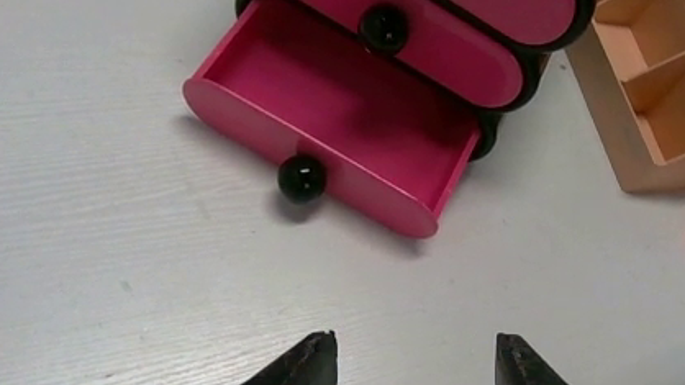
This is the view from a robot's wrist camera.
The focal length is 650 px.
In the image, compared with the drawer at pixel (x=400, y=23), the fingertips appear lower.
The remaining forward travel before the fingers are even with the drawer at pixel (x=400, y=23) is 11 inches.
